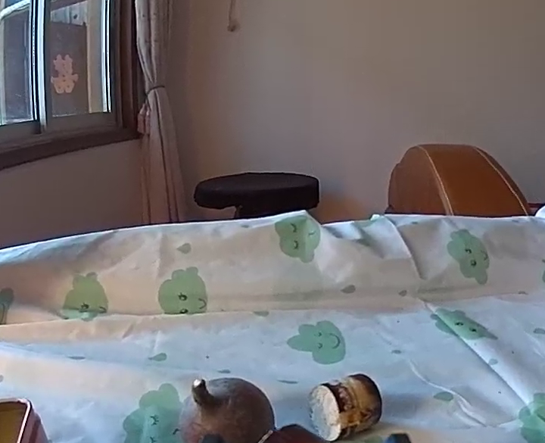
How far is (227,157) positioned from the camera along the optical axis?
2642 mm

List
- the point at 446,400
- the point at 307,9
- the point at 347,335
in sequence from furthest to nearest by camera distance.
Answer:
the point at 307,9 > the point at 347,335 > the point at 446,400

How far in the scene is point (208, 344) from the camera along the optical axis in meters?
0.347

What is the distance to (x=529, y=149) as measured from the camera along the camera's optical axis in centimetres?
231.9

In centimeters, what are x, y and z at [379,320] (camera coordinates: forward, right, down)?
(38.1, 9.1, 8.3)

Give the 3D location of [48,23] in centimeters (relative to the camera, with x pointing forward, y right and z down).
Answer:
(165.7, -92.4, -87.5)

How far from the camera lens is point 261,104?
2557mm

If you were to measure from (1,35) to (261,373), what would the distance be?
180.4 centimetres

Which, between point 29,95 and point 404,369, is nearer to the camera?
point 404,369

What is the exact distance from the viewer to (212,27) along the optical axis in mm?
2505

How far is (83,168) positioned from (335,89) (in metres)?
1.365

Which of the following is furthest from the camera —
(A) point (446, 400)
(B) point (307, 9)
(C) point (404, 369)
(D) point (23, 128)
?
(B) point (307, 9)

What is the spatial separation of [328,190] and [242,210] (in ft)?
2.025

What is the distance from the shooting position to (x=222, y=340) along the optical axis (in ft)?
1.157

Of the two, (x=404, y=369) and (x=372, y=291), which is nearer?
(x=404, y=369)

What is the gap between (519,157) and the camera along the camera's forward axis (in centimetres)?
234.4

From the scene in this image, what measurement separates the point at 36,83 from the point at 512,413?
195.2 centimetres

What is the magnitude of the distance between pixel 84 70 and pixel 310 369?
2.245 metres

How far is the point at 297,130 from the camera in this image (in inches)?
100.59

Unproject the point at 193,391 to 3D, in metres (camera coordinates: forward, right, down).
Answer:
(0.199, -0.037, 0.076)

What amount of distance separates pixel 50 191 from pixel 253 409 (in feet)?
5.611

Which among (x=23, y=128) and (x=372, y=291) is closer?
(x=372, y=291)

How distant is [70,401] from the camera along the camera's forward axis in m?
0.272
